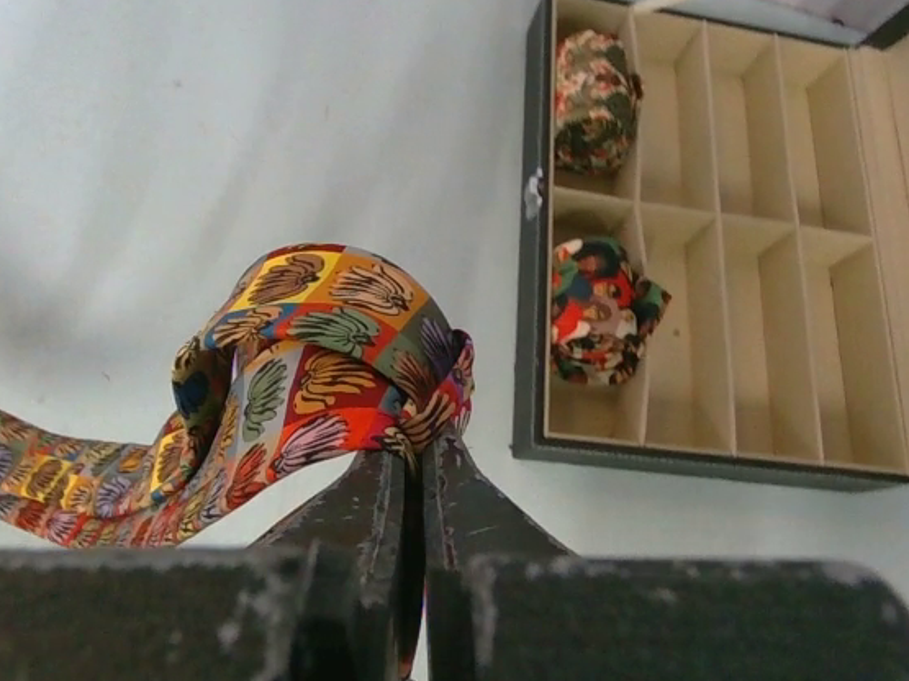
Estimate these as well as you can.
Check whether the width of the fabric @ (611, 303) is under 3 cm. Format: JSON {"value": false}
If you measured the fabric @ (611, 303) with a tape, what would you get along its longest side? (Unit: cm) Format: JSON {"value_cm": 9.5}
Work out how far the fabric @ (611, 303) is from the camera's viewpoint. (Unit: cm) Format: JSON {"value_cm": 40.9}
